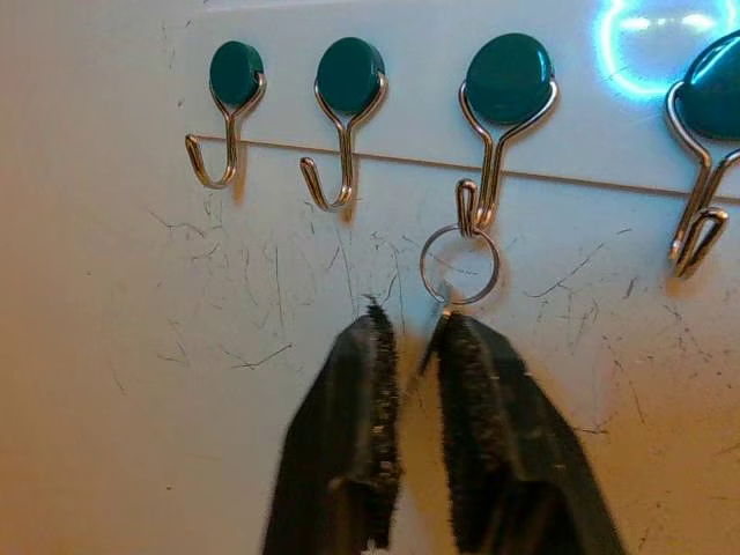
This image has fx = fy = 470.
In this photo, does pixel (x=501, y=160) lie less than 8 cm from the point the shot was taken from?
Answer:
No
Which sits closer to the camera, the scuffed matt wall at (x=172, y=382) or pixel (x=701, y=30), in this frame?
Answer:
Pixel (x=701, y=30), I think.
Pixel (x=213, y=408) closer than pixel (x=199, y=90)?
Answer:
No
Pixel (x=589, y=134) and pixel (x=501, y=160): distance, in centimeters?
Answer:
The distance is about 1.9 cm.
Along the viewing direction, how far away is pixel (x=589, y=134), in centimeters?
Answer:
It's 9.8 cm away.
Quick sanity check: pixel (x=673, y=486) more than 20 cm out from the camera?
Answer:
No
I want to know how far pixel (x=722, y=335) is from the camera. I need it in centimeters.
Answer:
9.5 cm from the camera.
